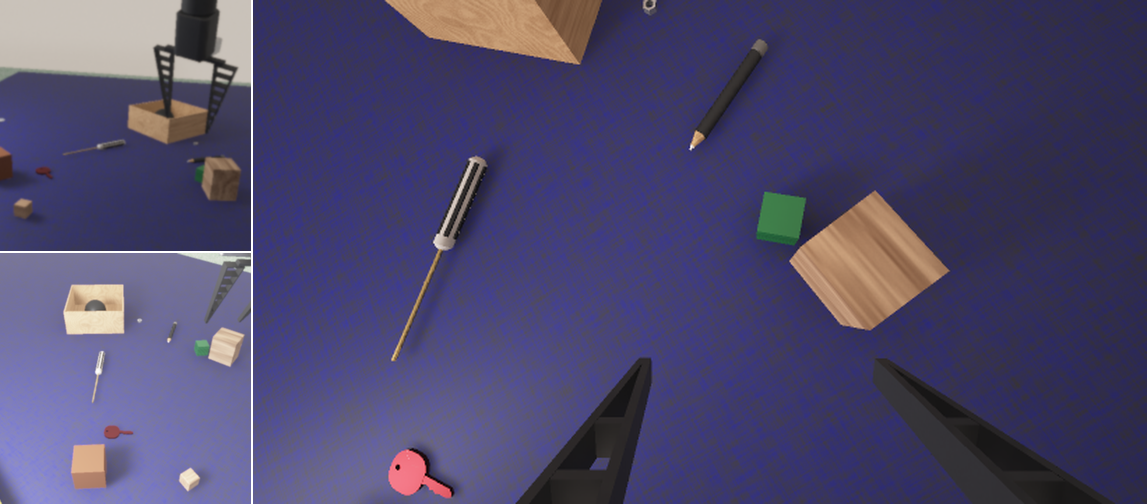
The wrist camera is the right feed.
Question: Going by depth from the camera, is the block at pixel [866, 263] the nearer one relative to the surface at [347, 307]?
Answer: yes

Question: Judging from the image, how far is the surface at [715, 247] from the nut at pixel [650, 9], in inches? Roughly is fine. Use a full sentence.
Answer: The direct distance between the surface at [715, 247] and the nut at pixel [650, 9] works out to 7 inches.

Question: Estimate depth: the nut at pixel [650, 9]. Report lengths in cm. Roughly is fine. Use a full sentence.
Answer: The distance from the camera to the nut at pixel [650, 9] is 27 centimetres.

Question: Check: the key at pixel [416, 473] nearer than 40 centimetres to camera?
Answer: yes

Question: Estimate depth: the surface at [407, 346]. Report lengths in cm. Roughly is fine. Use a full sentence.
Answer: Relative to the camera, the surface at [407, 346] sits at a depth of 27 centimetres.

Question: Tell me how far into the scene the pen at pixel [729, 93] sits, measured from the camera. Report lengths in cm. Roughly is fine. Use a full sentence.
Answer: From where the picture was taken, the pen at pixel [729, 93] is about 25 centimetres away.

